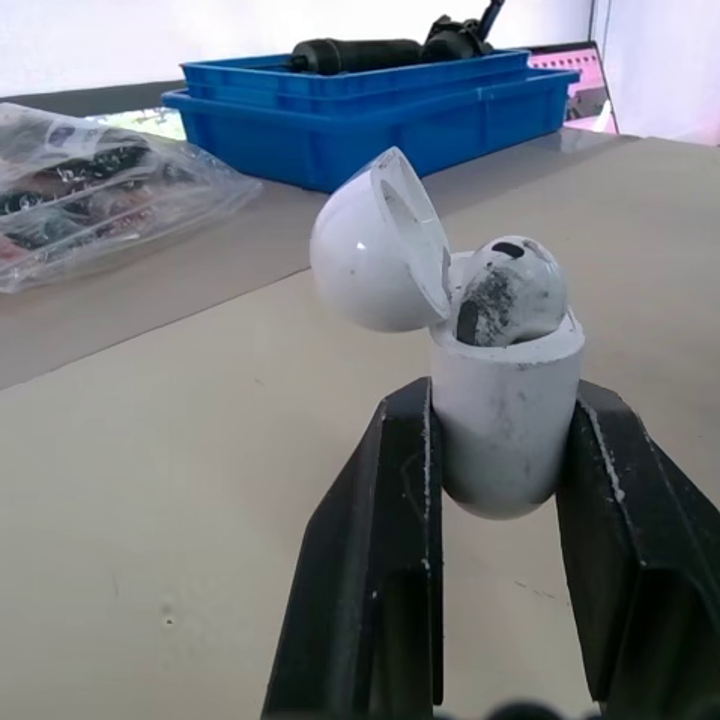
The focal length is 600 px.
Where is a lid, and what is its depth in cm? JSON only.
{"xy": [378, 247], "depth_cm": 6.5}
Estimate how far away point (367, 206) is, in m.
0.07
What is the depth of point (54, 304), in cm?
28.4
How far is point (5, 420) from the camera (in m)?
0.20
